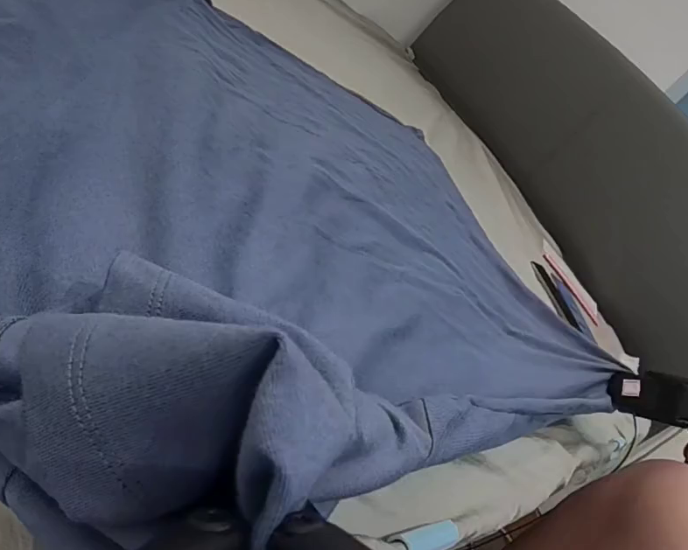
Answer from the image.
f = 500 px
camera-to-pixel [645, 387] minus camera-to-pixel [63, 201]?
about 0.293 m
Compute the depth of pixel [475, 361] in camera coordinates.
about 0.397 m
In this picture, how far from the camera is pixel [180, 488]?
about 0.099 m
I need the actual distance from pixel [645, 387] to pixel [656, 134], not the on-screen one.
about 0.899 m
